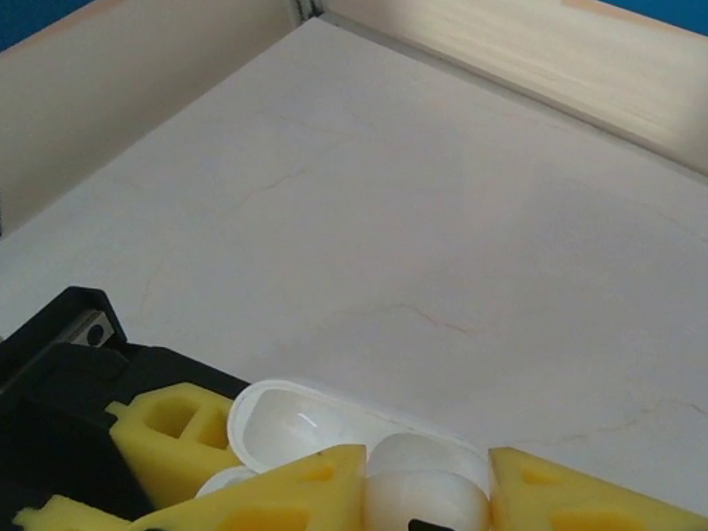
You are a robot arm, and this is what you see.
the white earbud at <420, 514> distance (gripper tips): 0.013 metres.
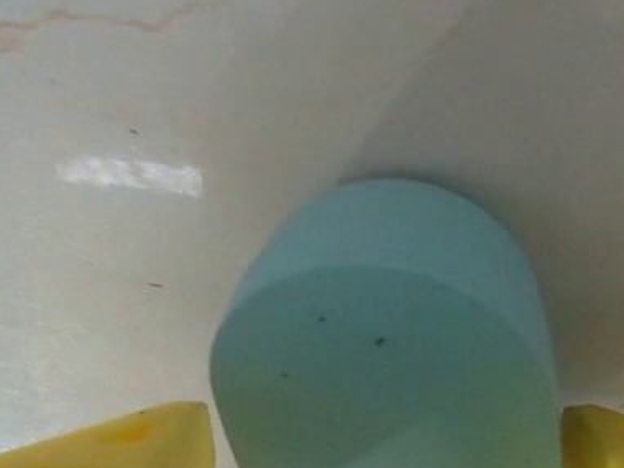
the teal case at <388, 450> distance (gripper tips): 0.017 metres.
